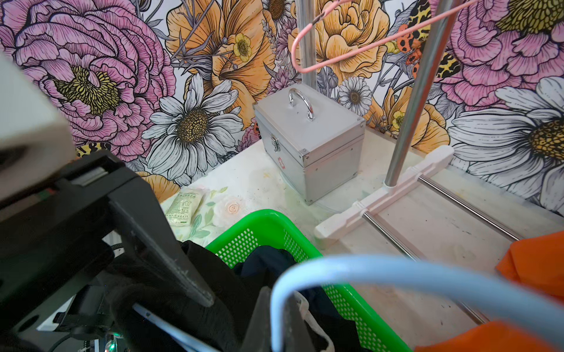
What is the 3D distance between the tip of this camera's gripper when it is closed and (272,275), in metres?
0.25

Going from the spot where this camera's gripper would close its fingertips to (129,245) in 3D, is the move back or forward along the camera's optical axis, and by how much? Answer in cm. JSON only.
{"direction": "forward", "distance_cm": 3.0}

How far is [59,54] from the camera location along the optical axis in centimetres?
37.5

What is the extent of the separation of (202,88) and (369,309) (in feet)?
1.96

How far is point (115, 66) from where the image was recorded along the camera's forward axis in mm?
428

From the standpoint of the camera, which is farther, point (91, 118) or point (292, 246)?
point (91, 118)

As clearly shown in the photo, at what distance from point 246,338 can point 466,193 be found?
1.869 ft

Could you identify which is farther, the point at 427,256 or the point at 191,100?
the point at 191,100

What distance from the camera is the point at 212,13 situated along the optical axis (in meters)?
0.48

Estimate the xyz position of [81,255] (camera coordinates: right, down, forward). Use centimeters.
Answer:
(-11.9, 4.1, 12.1)

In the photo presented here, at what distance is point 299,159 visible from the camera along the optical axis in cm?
39.9

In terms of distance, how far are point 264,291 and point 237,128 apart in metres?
0.64

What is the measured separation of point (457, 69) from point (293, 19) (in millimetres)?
448

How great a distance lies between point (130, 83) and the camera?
0.46 meters

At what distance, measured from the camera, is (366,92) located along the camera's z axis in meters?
0.60

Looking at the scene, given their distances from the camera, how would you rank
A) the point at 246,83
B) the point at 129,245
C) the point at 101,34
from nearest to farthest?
the point at 129,245 → the point at 101,34 → the point at 246,83

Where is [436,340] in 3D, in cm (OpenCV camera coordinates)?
(25.0, 22.8, 30.8)

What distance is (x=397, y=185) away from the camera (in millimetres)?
431

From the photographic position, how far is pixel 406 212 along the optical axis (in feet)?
1.44

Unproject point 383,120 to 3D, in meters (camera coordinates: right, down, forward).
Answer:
(0.325, -0.180, 0.600)

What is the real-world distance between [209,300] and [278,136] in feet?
1.24

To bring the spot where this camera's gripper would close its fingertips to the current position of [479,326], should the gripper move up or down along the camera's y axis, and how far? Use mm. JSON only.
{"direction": "down", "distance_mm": 137}

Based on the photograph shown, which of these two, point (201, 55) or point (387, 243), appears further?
point (201, 55)

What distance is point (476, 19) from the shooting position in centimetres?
34.7

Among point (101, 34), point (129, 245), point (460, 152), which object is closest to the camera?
point (129, 245)

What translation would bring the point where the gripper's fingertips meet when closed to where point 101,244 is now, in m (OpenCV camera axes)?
(-0.115, -0.014, 0.033)

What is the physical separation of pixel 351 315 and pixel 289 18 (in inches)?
28.09
